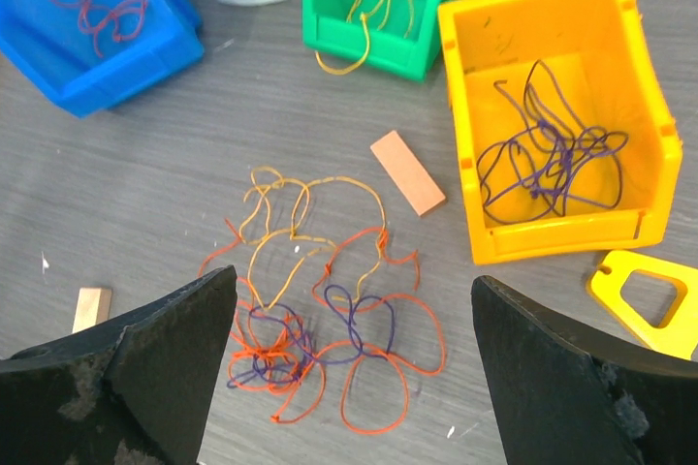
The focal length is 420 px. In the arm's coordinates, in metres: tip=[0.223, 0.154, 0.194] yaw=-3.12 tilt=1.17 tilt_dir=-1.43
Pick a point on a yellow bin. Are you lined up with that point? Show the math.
Yellow bin: pixel (582, 34)
Where the gripper would land if lowered straight down: (420, 318)
Error right in the picture: about 0.133 m
Error up in the picture: about 0.205 m
Picture right, in the arm's axes = (cos(yaw), sin(yaw)) = (cos(-3.12), sin(-3.12)) = (-1.000, -0.022)
Picture up, in the arm's axes = (-sin(yaw), cos(yaw)) = (0.022, -1.000)
Move = error right * picture right + error up * picture up = 0.133 * (-1.000, -0.022) + 0.205 * (0.022, -1.000) = (-0.128, -0.208) m
Goal = tip + move = (0.223, 0.154) + (-0.128, -0.208) = (0.095, -0.054) m
Length of the move = sqrt((-0.128)^2 + (-0.208)^2) = 0.244 m
Lined up (within 0.02 m)? 0.244 >= 0.02, so no
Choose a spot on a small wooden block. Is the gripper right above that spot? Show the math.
Small wooden block: pixel (419, 188)
Where the gripper would land if lowered straight down: (420, 318)
Error right in the picture: about 0.004 m
Error up in the picture: about 0.101 m
Picture right, in the arm's axes = (cos(yaw), sin(yaw)) = (cos(-3.12), sin(-3.12)) = (-1.000, -0.022)
Picture up, in the arm's axes = (-sin(yaw), cos(yaw)) = (0.022, -1.000)
Move = error right * picture right + error up * picture up = 0.004 * (-1.000, -0.022) + 0.101 * (0.022, -1.000) = (-0.002, -0.101) m
Goal = tip + move = (0.223, 0.154) + (-0.002, -0.101) = (0.221, 0.053) m
Length of the move = sqrt((-0.002)^2 + (-0.101)^2) = 0.101 m
Lined up (within 0.02 m)? 0.101 >= 0.02, so no
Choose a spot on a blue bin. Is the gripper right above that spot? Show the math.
Blue bin: pixel (84, 81)
Where the gripper would land if lowered straight down: (420, 318)
Error right in the picture: about -0.304 m
Error up in the picture: about 0.222 m
Picture right, in the arm's axes = (cos(yaw), sin(yaw)) = (cos(-3.12), sin(-3.12)) = (-1.000, -0.022)
Picture up, in the arm's axes = (-sin(yaw), cos(yaw)) = (0.022, -1.000)
Move = error right * picture right + error up * picture up = -0.304 * (-1.000, -0.022) + 0.222 * (0.022, -1.000) = (0.309, -0.215) m
Goal = tip + move = (0.223, 0.154) + (0.309, -0.215) = (0.532, -0.061) m
Length of the move = sqrt(0.309^2 + (-0.215)^2) = 0.376 m
Lined up (within 0.02 m)? 0.376 >= 0.02, so no
